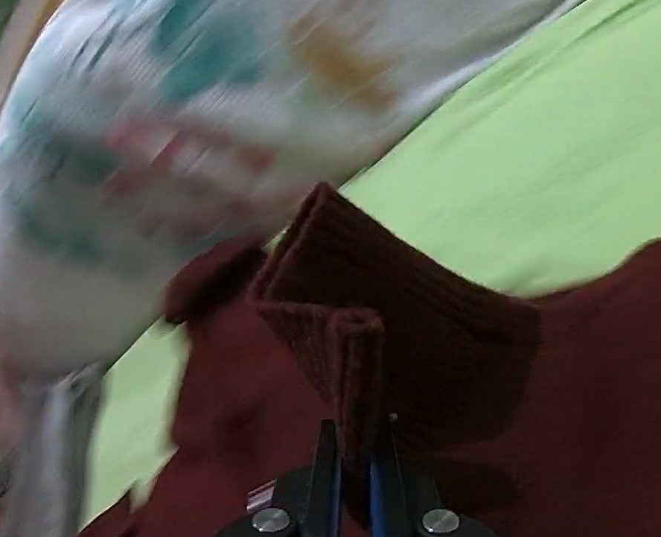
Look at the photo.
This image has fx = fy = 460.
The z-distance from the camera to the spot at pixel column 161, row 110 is 44 centimetres.
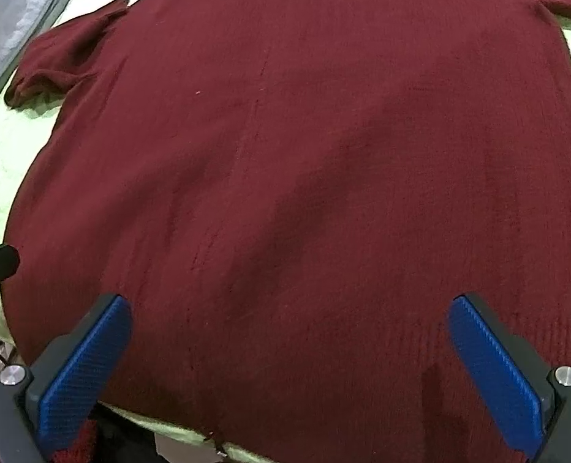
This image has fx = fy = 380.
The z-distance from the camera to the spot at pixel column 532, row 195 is 16 centimetres.
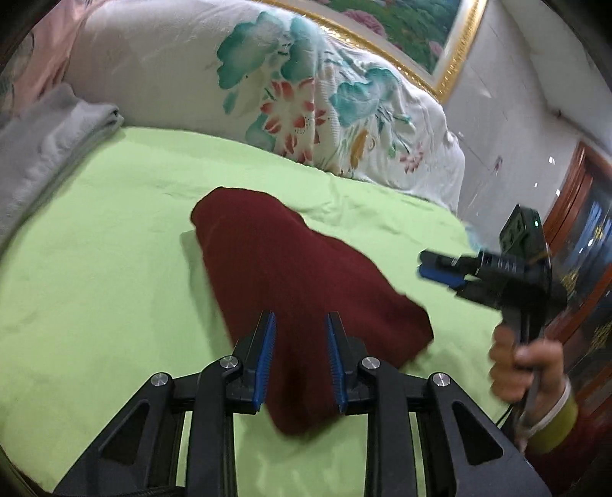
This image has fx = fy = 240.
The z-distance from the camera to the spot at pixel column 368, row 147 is 64 centimetres.
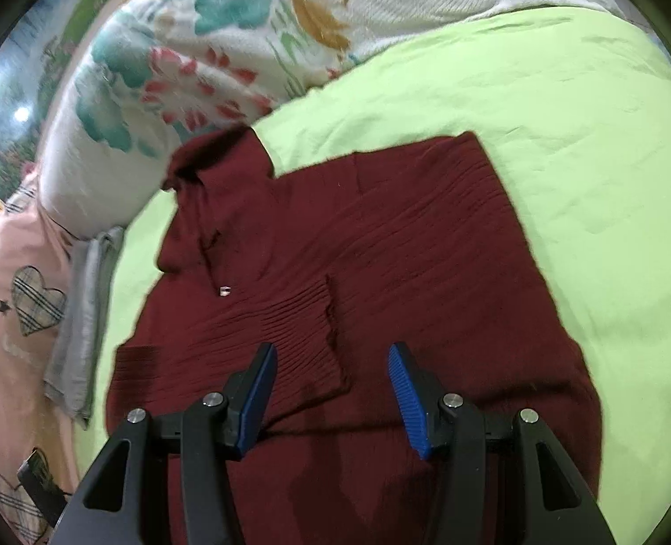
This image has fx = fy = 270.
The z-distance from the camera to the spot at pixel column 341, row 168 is 23 centimetres.
